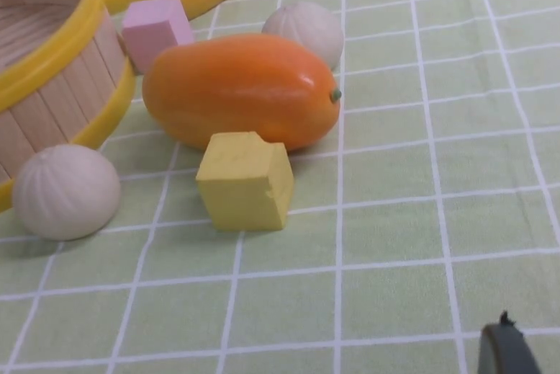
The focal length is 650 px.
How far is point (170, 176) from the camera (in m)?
0.354
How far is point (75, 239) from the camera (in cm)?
33.4
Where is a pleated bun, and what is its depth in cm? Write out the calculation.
Location: (67, 191)
Edge pixels: (66, 144), (66, 240)
Size in the image = 240 − 144 = 96 px
True size ≈ 4.8 cm
Depth = focal length × true size ÷ size in the image = 650 × 4.8 ÷ 96 = 32.5 cm
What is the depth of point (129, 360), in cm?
27.2
